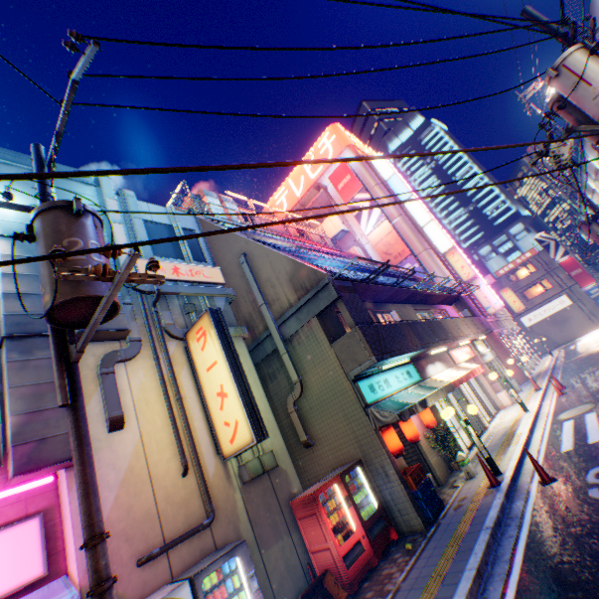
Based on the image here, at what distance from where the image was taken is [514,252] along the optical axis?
227 ft

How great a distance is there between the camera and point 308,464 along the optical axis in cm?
1079

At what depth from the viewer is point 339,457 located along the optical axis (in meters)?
9.99

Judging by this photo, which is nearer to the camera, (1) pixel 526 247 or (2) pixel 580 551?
(2) pixel 580 551

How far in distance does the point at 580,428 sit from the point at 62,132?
15.7 m

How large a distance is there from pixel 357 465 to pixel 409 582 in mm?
3030

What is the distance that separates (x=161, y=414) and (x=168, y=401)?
31 cm

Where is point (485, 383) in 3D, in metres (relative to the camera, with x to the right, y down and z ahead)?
(11.17, 5.04, 18.92)

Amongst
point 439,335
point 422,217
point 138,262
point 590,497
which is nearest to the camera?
point 590,497

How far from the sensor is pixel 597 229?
60.4 ft

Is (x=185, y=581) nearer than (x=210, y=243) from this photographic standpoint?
Yes

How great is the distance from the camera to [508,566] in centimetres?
559

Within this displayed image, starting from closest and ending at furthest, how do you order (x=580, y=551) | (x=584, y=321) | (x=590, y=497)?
(x=580, y=551) → (x=590, y=497) → (x=584, y=321)

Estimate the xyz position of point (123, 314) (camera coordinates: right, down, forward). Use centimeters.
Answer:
(-422, 35, 775)

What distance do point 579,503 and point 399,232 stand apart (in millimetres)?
27427

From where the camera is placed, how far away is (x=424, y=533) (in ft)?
26.3

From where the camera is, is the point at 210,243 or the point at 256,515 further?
the point at 210,243

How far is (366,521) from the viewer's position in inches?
323

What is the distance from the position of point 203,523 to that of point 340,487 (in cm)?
350

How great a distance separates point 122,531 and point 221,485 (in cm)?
207

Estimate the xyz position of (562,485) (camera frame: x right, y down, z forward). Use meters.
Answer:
(6.10, 4.29, 7.29)

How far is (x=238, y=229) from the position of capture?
2898 millimetres

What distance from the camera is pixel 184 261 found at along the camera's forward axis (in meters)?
10.8
